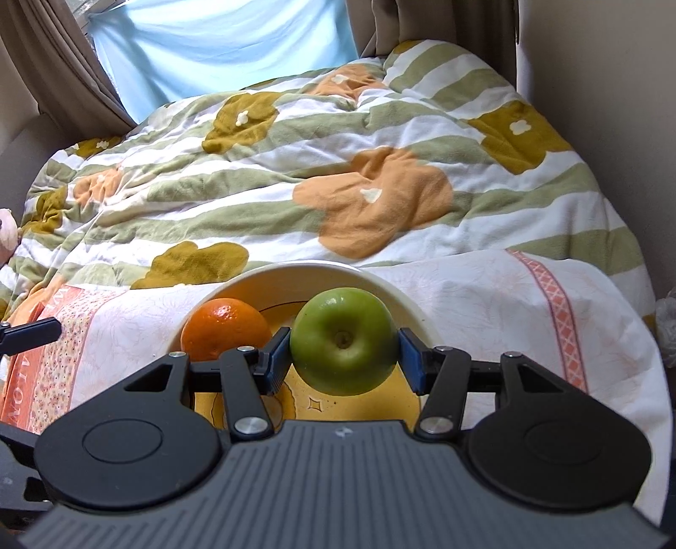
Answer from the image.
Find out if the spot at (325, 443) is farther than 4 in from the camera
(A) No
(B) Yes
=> (A) No
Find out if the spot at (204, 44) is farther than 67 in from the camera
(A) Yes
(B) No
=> (B) No
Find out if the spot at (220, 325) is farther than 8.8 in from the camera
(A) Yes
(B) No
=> (B) No
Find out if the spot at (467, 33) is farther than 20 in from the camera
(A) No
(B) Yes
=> (B) Yes
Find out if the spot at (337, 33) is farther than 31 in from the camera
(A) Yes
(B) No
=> (A) Yes
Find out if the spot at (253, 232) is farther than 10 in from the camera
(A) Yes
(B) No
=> (A) Yes
